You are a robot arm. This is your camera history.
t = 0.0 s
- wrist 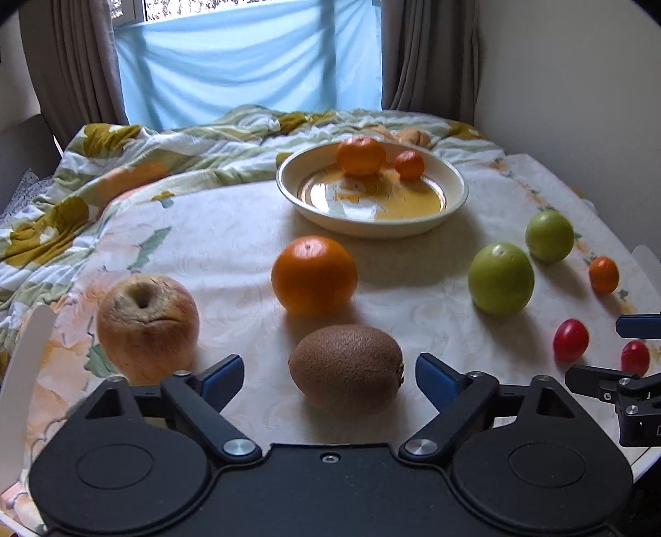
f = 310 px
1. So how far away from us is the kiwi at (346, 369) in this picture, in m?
0.148 m
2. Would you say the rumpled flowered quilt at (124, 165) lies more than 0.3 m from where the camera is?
yes
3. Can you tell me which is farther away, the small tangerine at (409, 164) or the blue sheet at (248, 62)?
the blue sheet
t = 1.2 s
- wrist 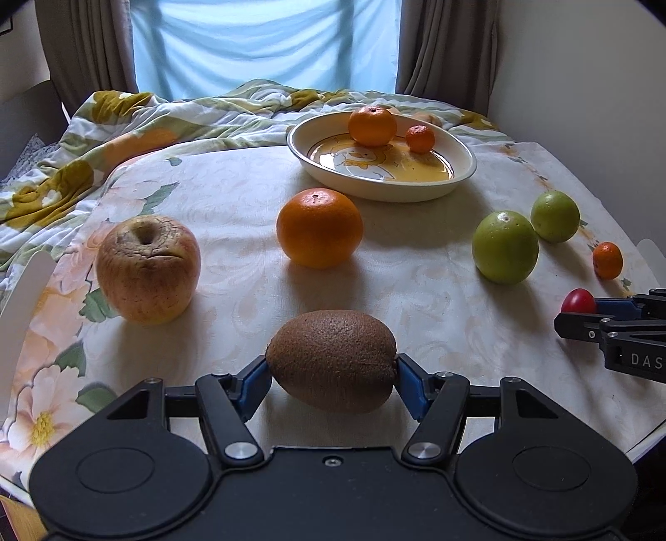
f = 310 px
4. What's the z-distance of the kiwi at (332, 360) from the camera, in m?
0.119 m
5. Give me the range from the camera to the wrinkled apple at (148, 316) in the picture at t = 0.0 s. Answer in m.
0.149 m
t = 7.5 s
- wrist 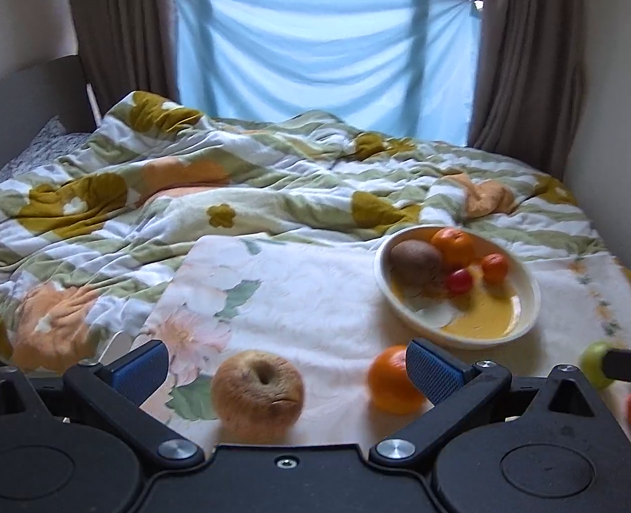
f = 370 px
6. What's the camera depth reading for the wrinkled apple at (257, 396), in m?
0.235 m
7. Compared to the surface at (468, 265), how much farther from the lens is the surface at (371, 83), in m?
1.027 m
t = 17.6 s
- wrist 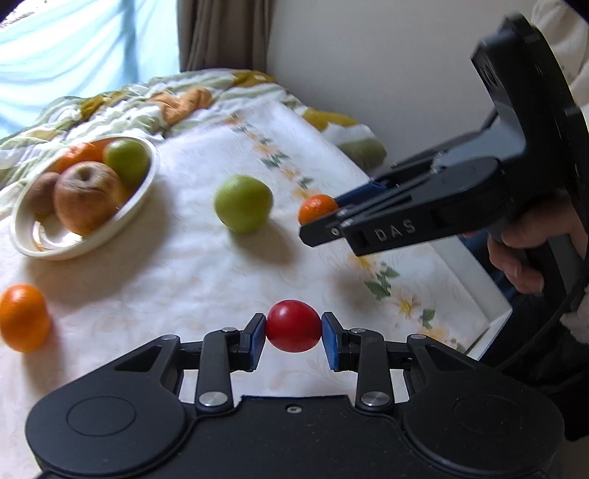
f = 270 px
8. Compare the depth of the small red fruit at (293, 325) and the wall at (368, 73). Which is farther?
the wall
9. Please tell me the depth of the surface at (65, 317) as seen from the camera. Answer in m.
0.166 m
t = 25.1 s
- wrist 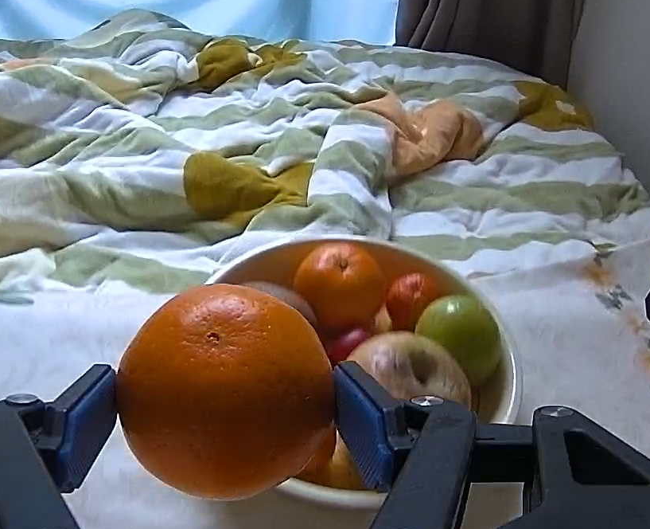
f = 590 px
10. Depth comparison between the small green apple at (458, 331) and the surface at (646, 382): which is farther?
the surface at (646, 382)
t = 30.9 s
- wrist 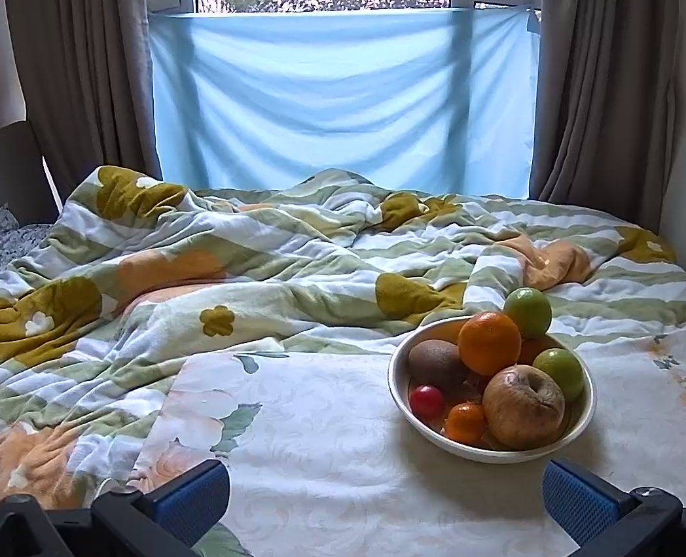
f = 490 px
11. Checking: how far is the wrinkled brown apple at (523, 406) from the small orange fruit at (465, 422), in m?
0.052 m
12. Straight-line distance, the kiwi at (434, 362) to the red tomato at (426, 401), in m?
0.042 m
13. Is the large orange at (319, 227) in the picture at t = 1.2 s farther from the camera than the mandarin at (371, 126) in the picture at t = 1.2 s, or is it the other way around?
the mandarin
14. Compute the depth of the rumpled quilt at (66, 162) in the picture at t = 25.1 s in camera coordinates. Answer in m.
0.791 m
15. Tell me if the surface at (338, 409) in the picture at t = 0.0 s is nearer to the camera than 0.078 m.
no
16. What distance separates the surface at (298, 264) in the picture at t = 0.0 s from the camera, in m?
0.189 m
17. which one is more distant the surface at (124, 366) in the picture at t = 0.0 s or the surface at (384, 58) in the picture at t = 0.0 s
the surface at (384, 58) in the picture at t = 0.0 s
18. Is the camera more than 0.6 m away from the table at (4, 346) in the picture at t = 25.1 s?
no
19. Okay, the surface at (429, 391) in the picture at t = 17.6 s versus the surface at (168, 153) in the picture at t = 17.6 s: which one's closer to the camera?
the surface at (429, 391) in the picture at t = 17.6 s
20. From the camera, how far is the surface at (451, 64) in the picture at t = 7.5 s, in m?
1.350 m
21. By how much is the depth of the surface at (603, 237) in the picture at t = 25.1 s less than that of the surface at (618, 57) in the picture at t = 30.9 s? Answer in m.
0.408 m
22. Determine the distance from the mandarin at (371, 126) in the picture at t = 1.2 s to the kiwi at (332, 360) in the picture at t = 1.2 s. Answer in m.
0.284 m
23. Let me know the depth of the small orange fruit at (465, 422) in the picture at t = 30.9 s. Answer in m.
0.376 m
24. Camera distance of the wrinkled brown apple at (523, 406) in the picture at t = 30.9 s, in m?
0.349 m
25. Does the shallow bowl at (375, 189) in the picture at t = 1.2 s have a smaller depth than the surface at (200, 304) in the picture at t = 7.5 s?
yes
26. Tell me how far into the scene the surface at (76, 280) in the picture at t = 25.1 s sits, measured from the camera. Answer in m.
0.644 m
